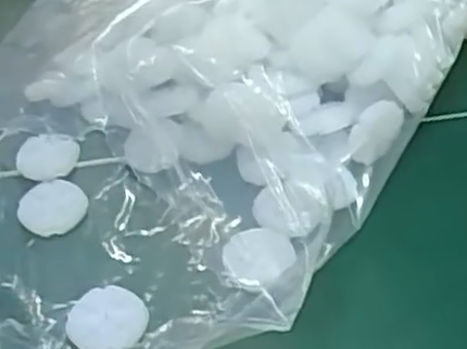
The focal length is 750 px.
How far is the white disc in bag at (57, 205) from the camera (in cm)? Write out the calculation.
Opposite edges: (17, 208), (88, 208)
Real span ~ 4.0 cm
Span in the image = 88 - 17 = 71 px
Distance = focal length * real span / span in the image = 750 * 4.0 / 71 = 42.3 cm
